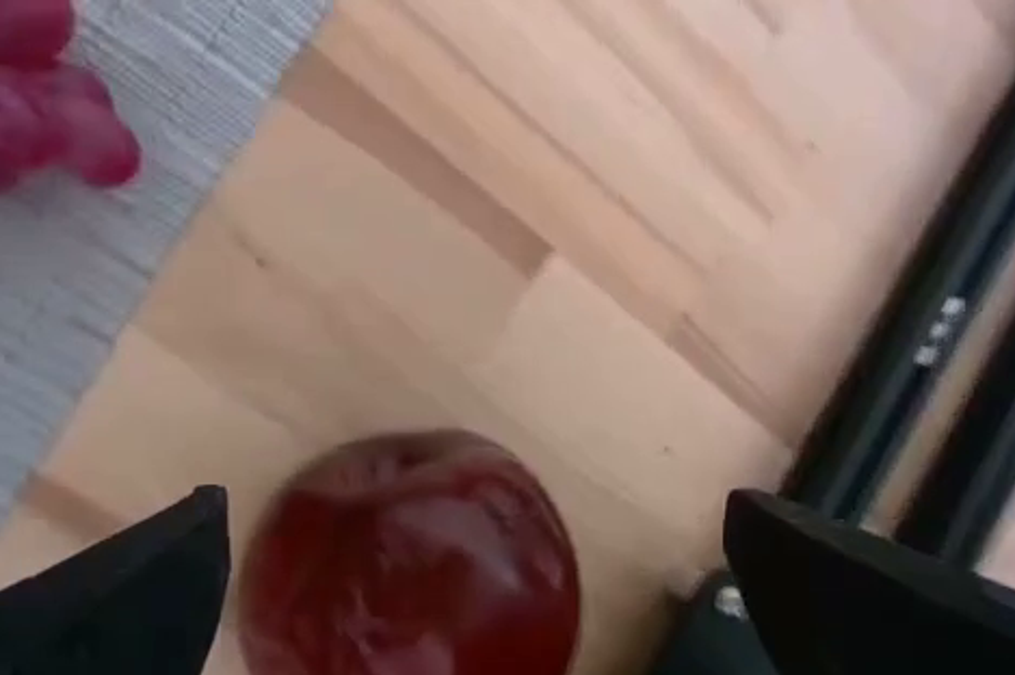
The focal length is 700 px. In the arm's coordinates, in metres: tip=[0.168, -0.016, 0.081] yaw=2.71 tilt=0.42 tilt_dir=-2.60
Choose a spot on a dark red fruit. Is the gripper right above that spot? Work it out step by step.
Dark red fruit: at (410, 606)
Going straight down, the gripper lands at: (397, 467)
Offset right in the picture ≈ -0.002 m
Offset up in the picture ≈ -0.029 m
Picture right, in the arm's axes = (cos(yaw), sin(yaw)) = (cos(2.71), sin(2.71)) = (-0.908, 0.418)
Picture up, in the arm's axes = (-sin(yaw), cos(yaw)) = (-0.418, -0.908)
Move = offset right * picture right + offset up * picture up = -0.002 * (-0.908, 0.418) + (-0.029) * (-0.418, -0.908) = (0.014, 0.025) m
Goal = tip + move = (0.168, -0.016) + (0.014, 0.025) = (0.182, 0.009) m
Length of the move = sqrt(0.014^2 + 0.025^2) = 0.029 m
Lined up (within 0.02 m)? 0.029 >= 0.02, so no
